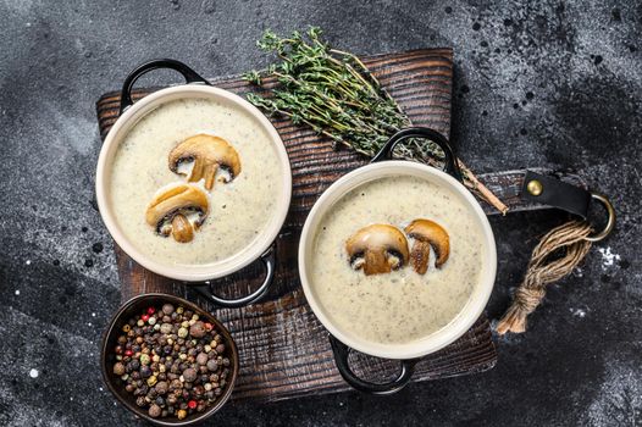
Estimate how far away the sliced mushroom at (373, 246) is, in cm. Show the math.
Edge pixels: (345, 249), (409, 249)
Actual size ≈ 4.2 cm
Size in the image = 409 - 345 = 64 px
Focal length ≈ 1000 px
Distance = focal length × actual size / size in the image = 1000 × 4.2 / 64 = 65.6 cm
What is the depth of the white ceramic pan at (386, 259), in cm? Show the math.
Edge pixels: (347, 172), (441, 350)
Actual size ≈ 13.5 cm
Size in the image = √((441 - 347)² + (350 - 172)²) = 201 px
Distance = focal length × actual size / size in the image = 1000 × 13.5 / 201 = 67.2 cm
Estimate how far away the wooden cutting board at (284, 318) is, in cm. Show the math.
Edge pixels: (97, 102), (589, 198)
Actual size ≈ 37.8 cm
Size in the image = √((589 - 97)² + (198 - 102)²) = 501 px
Distance = focal length × actual size / size in the image = 1000 × 37.8 / 501 = 75.4 cm
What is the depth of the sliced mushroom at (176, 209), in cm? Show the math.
Edge pixels: (145, 213), (208, 213)
Actual size ≈ 4.3 cm
Size in the image = 208 - 145 = 63 px
Distance = focal length × actual size / size in the image = 1000 × 4.3 / 63 = 68.3 cm
